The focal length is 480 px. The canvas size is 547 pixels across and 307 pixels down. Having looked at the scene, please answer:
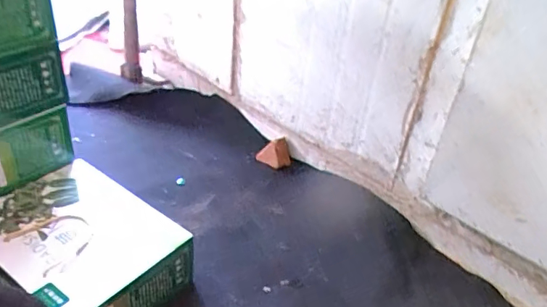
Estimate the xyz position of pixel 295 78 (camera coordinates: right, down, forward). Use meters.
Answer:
(0.059, -0.199, 1.263)

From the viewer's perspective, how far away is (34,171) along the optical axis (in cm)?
99.4

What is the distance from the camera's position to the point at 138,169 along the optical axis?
1.276 metres

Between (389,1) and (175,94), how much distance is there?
2.297 ft

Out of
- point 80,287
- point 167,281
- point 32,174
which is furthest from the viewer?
point 32,174

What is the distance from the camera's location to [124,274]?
826mm

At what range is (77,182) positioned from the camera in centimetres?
100.6

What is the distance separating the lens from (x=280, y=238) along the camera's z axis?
3.658 feet

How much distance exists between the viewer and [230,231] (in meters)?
1.125

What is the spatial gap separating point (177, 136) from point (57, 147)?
411 millimetres

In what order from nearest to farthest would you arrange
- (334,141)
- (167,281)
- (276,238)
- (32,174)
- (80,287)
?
(80,287), (167,281), (32,174), (276,238), (334,141)

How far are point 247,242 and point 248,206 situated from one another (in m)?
0.138

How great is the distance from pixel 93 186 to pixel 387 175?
0.671m

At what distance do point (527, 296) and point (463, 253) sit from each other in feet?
0.488

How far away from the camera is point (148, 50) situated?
6.454ft

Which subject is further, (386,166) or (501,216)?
(386,166)

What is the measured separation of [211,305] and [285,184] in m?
0.457

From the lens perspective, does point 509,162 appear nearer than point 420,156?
Yes

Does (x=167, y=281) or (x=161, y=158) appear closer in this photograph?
(x=167, y=281)

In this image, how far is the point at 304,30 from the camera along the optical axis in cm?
121.1

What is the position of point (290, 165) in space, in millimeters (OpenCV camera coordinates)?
(48, 34, 1342)

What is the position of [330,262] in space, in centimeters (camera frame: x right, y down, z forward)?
(12.6, 24.1, 105.1)

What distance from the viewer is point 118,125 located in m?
1.361
